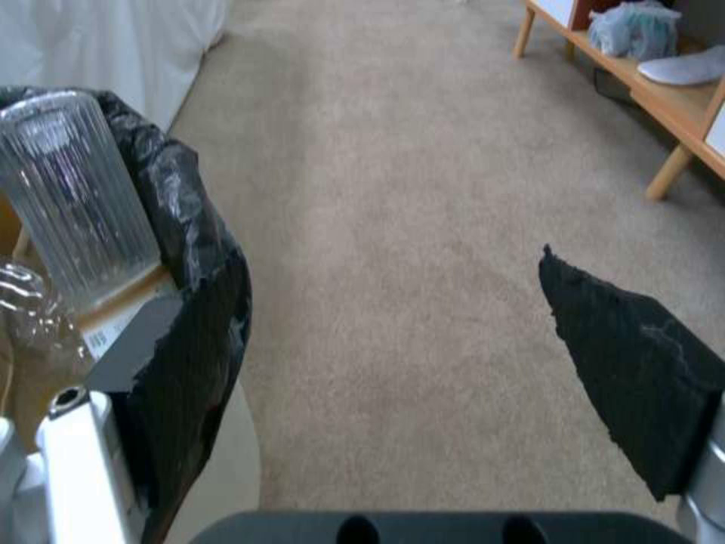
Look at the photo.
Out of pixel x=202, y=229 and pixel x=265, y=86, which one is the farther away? pixel x=265, y=86
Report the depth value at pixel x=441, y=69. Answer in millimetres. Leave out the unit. 1340
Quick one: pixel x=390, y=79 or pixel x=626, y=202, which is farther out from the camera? pixel x=390, y=79
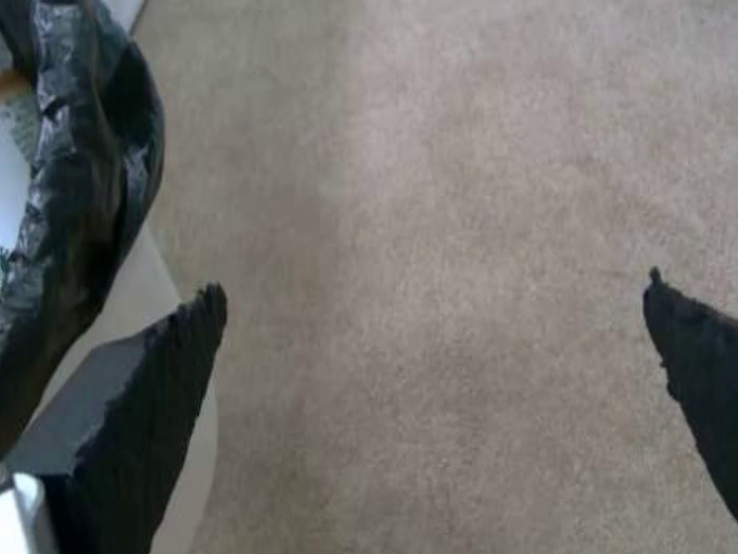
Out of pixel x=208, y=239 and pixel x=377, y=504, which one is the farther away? pixel x=208, y=239
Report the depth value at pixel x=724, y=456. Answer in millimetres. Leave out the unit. 92
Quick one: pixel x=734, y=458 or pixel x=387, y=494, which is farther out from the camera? pixel x=387, y=494
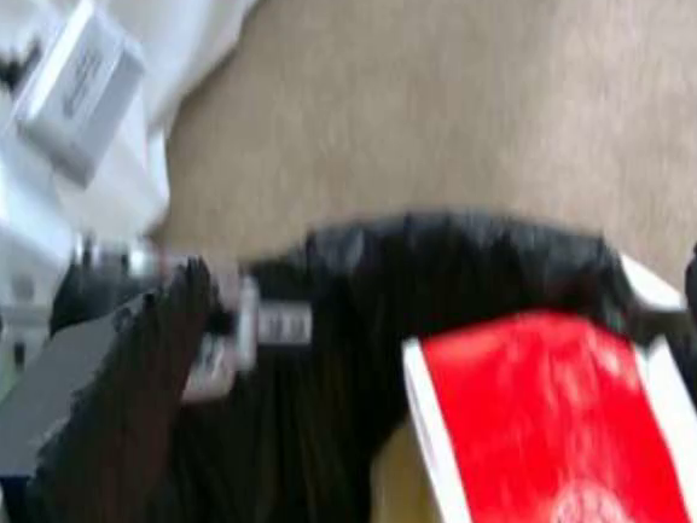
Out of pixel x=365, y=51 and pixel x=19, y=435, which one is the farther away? pixel x=365, y=51
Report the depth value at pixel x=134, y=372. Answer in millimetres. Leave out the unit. 99
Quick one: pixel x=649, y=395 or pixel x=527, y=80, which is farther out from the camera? pixel x=527, y=80
